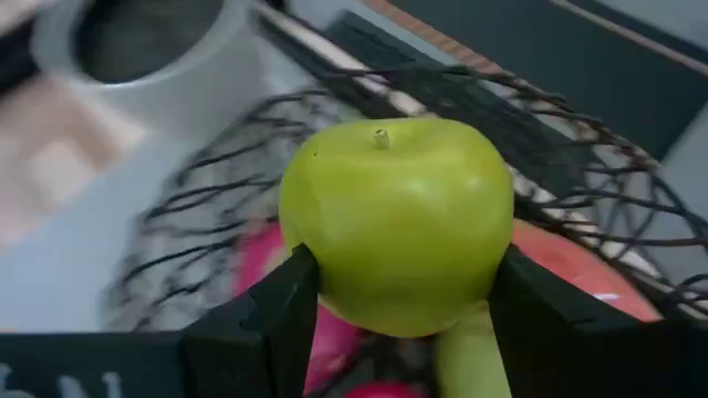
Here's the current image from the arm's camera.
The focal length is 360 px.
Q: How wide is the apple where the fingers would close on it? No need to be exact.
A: roughly 62 millimetres
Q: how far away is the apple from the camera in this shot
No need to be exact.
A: roughly 83 millimetres
